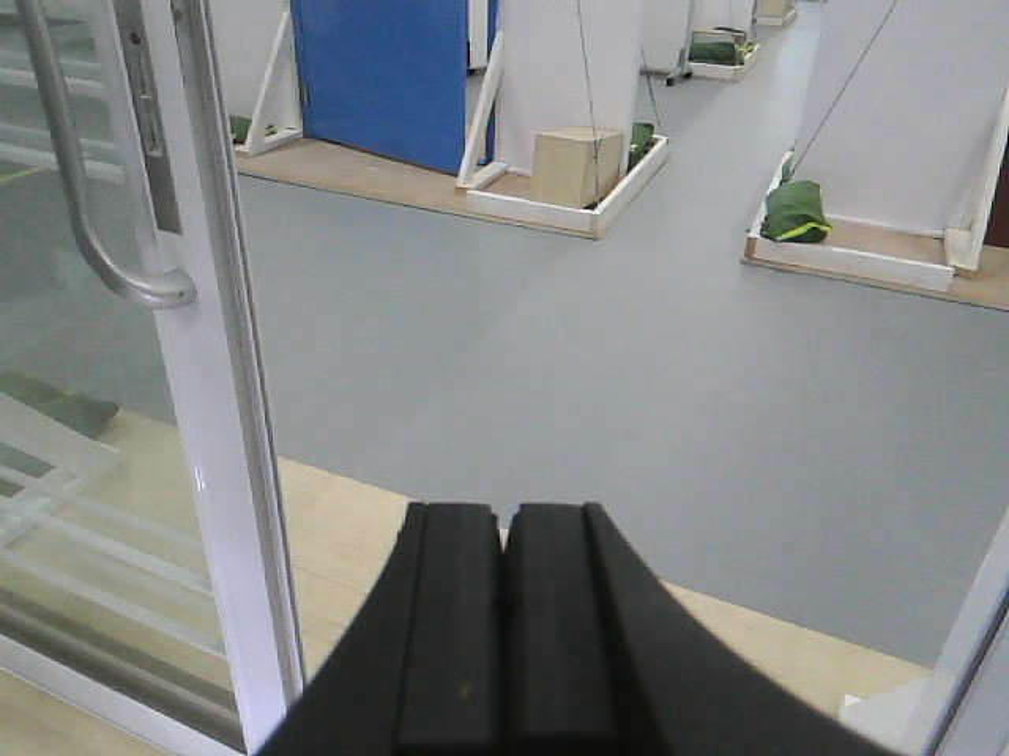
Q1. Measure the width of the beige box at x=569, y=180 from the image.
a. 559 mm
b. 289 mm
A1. b.

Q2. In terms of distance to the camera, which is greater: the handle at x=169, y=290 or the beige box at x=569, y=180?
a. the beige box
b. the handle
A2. a.

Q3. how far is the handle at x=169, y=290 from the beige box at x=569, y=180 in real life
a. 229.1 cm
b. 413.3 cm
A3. a.

